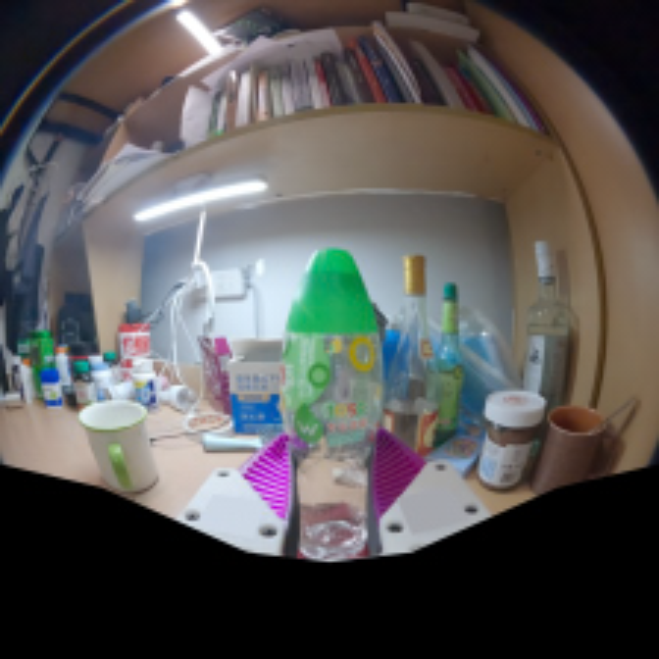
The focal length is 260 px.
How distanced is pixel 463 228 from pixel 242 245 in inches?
22.93

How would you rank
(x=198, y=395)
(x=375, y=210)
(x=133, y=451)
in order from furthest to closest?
(x=375, y=210)
(x=198, y=395)
(x=133, y=451)

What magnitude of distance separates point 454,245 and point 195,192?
0.570 m

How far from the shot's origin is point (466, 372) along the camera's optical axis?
35.0 centimetres

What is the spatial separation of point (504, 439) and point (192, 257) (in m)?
0.841

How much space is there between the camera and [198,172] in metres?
0.328

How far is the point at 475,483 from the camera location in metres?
0.226

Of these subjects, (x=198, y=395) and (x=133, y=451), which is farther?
(x=198, y=395)

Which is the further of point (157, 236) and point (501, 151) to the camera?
point (157, 236)

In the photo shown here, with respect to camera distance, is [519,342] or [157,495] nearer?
[157,495]

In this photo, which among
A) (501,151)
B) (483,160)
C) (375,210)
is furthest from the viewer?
(375,210)

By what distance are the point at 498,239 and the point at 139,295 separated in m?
1.016

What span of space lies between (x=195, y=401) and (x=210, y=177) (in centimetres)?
44.2

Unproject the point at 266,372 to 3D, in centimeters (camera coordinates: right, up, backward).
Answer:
(-9.9, -6.8, -39.0)

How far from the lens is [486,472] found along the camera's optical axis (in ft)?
0.707

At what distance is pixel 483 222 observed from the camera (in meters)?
0.533

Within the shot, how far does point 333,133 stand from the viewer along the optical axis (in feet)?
0.899

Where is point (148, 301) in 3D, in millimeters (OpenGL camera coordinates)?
(-633, 93, -733)

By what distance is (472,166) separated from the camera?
0.313m

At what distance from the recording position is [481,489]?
0.691 ft

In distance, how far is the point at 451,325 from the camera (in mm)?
343

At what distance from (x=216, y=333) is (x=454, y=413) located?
24.58 inches

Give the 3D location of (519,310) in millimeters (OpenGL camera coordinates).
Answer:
(401, 38, -434)
